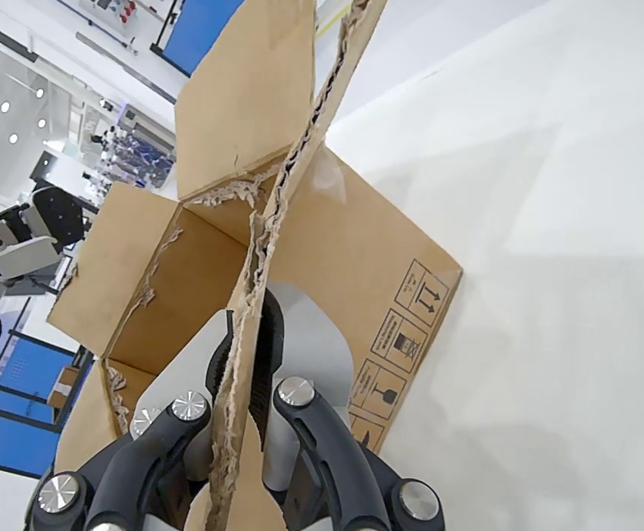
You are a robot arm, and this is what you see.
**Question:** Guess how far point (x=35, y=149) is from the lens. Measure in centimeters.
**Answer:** around 486.0 centimeters

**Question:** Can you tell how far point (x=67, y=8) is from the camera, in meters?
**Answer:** around 3.148 meters

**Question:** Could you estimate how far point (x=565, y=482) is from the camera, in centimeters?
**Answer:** around 18.7 centimeters

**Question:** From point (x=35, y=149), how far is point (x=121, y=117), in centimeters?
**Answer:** around 222.4 centimeters

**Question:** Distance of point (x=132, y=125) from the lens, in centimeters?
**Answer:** around 397.5 centimeters

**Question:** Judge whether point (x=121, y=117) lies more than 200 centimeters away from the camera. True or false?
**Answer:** true

